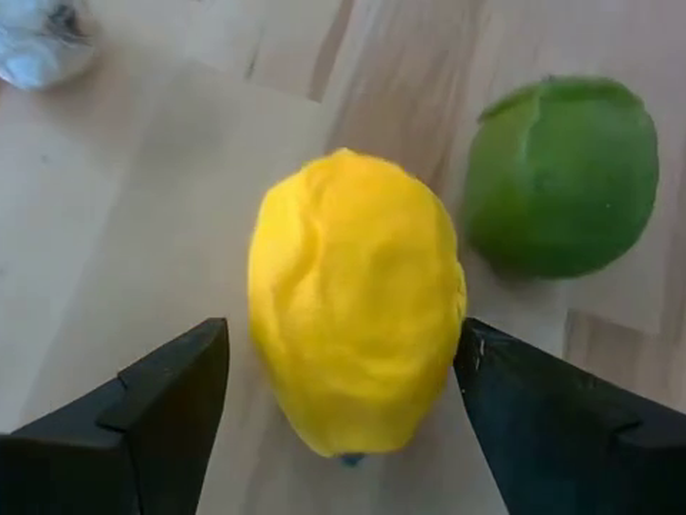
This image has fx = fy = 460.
Looking through the camera, the green fruit seen at (559,176) is about 109 mm away.
Straight-line distance, the green fruit seen at (559,176) to the surface at (460,348): 45 mm.
The estimated depth of the surface at (320,422) from the camera is 90 mm.
The z-distance from the camera to the surface at (7,325) is 111 mm.
In this image, the depth of the surface at (612,369) is roughly 140 mm.
From where the picture was taken, the surface at (630,312) is about 146 mm away.
